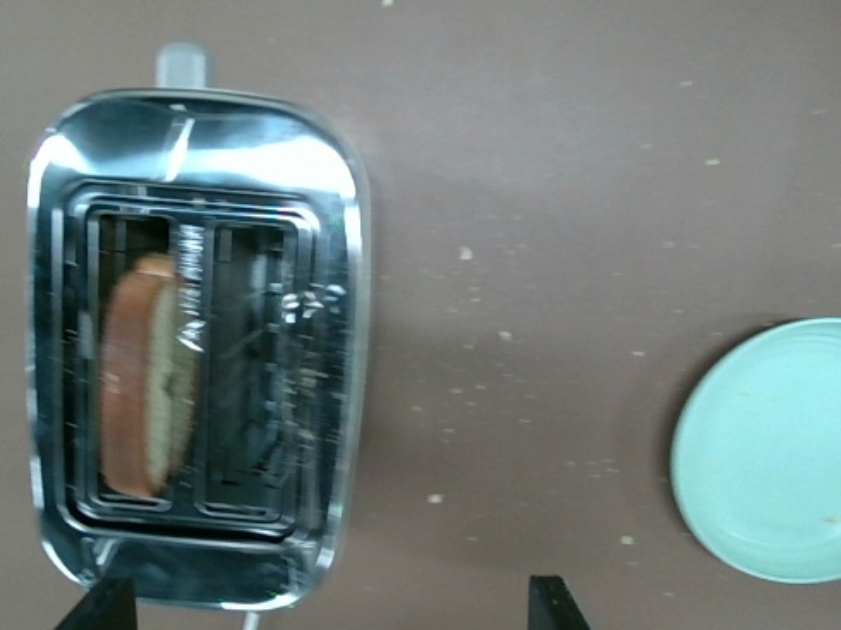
[request] Turning the photo upside down by spinning it 180 degrees, on which side would the blue plate located at (795, 450) appear, left or right?
[reply] left
[request] Which side of the frame should the arm head for if it wants to avoid the blue plate located at (795, 450): right or left?
[reply] left
